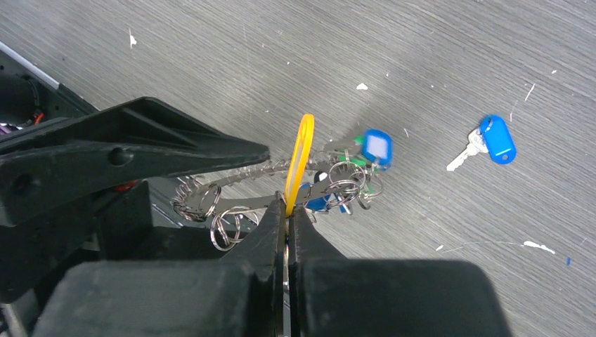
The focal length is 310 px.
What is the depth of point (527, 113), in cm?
28.1
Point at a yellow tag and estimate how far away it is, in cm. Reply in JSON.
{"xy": [301, 154], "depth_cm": 12.5}
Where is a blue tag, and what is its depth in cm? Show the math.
Position in the image: (493, 126)
Edge pixels: (486, 144), (510, 135)
Span in pixels = √((510 − 486)² + (144 − 135)²) = 26 px
Real span ≈ 2.3 cm
Depth = focal length × real span ÷ span in pixels = 310 × 2.3 ÷ 26 = 27.4 cm
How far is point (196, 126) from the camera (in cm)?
17.7
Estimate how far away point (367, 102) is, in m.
0.312
